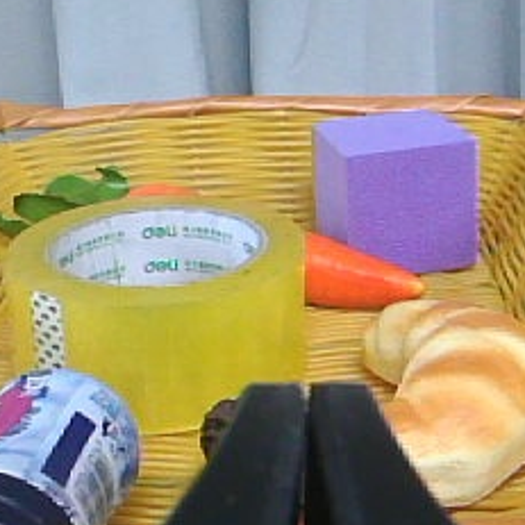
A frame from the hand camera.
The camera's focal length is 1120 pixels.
With respect to the tape, does the small bottle appear down or up in the frame?
down
Up or down: where is the bread in the image relative to the tape?
down
Taking the tape as reference, does the small bottle lie to the right or left of it in the picture?
left
Is it left or right that the bread needs to move in order to be horizontally centred in the image?
left
Quick one: the tape wider than 70 mm? (yes/no)
Yes
